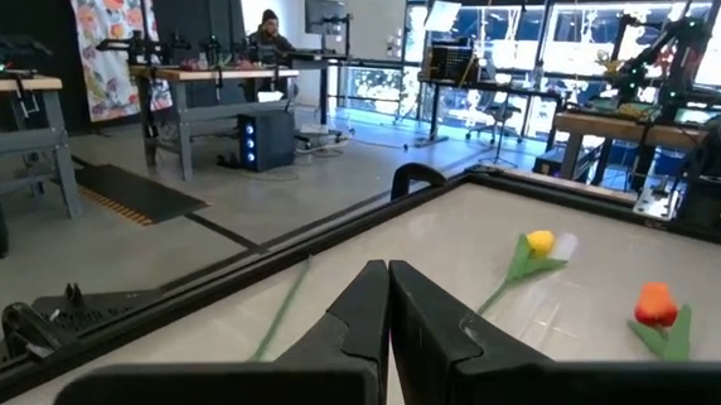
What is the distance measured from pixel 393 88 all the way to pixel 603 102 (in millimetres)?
3301

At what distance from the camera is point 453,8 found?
4662 millimetres

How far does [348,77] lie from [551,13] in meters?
2.48

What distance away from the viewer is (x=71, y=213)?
2.49 m

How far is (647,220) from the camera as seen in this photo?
651mm

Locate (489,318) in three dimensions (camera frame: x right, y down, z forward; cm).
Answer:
(12.7, 11.5, 40.3)

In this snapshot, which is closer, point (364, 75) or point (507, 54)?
point (507, 54)

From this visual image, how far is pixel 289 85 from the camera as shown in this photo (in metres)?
3.70

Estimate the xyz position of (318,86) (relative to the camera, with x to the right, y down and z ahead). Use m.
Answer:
(-0.514, -1.402, 4.954)

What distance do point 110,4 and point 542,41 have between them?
425.6 cm

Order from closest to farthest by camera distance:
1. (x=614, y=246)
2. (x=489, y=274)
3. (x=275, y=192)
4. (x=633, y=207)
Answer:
(x=489, y=274)
(x=614, y=246)
(x=633, y=207)
(x=275, y=192)

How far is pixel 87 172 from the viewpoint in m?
3.26

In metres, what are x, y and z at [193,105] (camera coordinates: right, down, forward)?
(-1.387, -0.804, 3.351)

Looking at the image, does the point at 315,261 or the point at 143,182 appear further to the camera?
the point at 143,182

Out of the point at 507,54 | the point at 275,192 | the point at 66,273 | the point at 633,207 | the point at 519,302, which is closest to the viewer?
the point at 519,302

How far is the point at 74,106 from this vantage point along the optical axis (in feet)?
12.46

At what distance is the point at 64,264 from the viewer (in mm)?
1976

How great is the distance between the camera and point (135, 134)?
450.2cm

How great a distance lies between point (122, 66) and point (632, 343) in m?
4.88

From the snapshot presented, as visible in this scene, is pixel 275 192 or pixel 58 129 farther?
pixel 275 192

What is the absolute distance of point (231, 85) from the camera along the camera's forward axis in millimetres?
3559

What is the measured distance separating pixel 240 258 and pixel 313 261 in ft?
5.76

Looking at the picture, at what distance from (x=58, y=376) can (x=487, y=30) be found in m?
4.99
